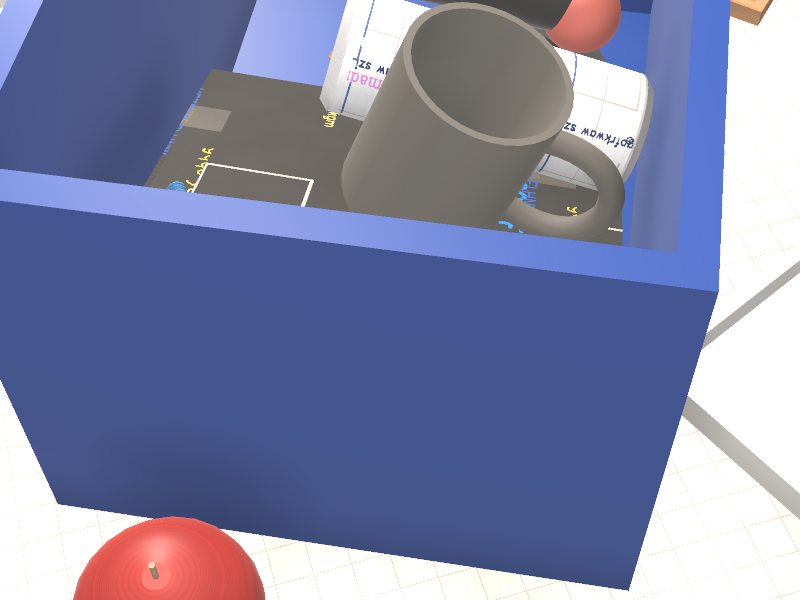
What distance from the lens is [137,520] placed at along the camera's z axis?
61.4 cm

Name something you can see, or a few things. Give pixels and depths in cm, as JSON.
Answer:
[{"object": "mug", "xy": [487, 97], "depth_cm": 53.4}]

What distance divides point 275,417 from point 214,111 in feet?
0.54

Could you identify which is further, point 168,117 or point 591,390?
point 168,117

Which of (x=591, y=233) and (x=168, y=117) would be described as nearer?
(x=591, y=233)

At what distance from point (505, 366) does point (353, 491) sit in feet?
0.40

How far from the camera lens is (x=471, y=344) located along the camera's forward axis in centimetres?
45.9

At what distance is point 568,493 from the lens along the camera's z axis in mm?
530

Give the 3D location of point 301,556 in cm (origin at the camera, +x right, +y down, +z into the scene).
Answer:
(-4.4, 11.4, 60.3)

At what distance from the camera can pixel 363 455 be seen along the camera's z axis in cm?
53.4

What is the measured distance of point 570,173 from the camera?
1.873ft

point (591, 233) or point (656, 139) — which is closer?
point (591, 233)

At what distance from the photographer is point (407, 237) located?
1.401 feet

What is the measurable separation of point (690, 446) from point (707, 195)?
225mm

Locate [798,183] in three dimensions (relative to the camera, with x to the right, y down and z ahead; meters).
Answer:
(0.214, -0.063, 0.727)

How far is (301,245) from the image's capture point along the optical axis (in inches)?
16.93

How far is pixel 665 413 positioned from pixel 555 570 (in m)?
0.14

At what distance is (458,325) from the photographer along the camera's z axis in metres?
0.45
